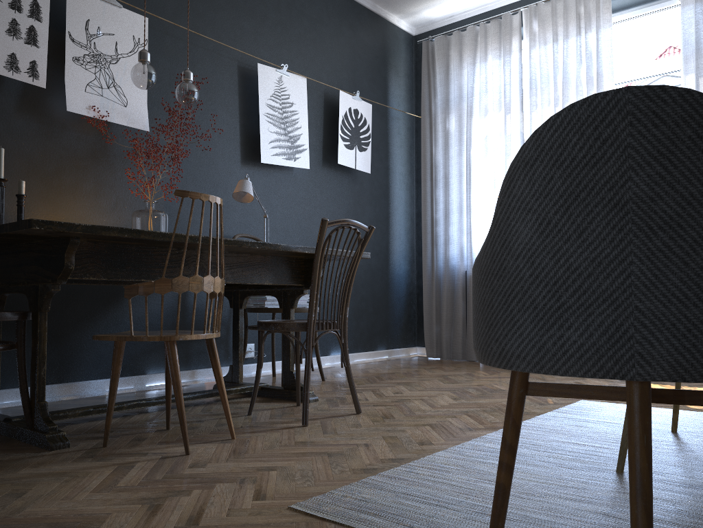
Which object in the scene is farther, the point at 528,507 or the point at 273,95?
the point at 273,95

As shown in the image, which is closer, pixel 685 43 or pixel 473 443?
pixel 473 443

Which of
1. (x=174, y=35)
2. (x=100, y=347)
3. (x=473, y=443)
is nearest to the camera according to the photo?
(x=473, y=443)

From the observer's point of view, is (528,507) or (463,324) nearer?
(528,507)

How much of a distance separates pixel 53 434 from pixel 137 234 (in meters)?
0.72

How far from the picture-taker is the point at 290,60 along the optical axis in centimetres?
438

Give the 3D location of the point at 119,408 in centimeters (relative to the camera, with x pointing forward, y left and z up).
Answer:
(252, 96, -56)

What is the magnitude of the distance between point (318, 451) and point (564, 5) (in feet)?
13.1

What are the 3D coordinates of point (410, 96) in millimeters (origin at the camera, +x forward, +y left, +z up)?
(5573, -537, 1619)

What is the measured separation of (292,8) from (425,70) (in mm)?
1423

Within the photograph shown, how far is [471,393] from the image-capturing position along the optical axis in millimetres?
3206

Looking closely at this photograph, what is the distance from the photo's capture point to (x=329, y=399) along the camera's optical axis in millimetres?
3033

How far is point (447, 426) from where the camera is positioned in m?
2.35

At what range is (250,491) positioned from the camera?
1.55m

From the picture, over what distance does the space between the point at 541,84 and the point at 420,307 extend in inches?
83.2

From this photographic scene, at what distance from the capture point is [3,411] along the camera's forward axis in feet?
8.87

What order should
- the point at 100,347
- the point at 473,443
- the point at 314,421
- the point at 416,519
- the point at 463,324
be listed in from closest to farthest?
the point at 416,519, the point at 473,443, the point at 314,421, the point at 100,347, the point at 463,324

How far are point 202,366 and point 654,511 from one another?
2818 millimetres

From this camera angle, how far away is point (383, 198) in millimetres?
5203

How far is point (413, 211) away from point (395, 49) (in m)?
1.44

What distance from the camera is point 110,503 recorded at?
1459 mm

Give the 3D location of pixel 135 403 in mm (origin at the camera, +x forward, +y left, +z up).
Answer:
(2581, 915, -548)

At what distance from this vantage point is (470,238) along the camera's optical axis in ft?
16.4
